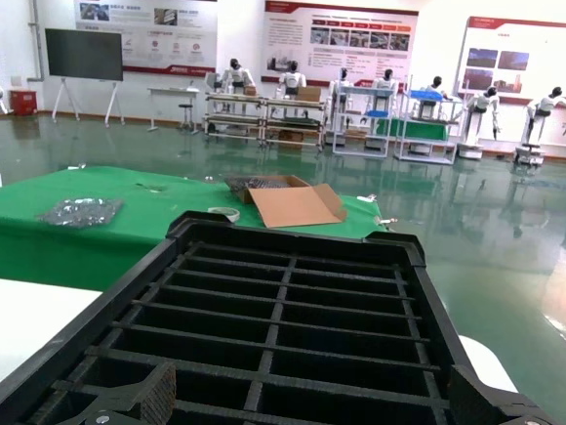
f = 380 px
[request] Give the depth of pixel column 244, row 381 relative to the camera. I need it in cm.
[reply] 30.0 cm.
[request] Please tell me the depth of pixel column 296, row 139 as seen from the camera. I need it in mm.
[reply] 5883 mm.
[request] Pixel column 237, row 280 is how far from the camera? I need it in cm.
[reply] 44.6 cm.
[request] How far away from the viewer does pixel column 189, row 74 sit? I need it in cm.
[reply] 637.7 cm.
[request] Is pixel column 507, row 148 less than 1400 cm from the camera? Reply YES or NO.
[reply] YES.
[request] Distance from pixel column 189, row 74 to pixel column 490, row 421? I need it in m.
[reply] 6.891 m.
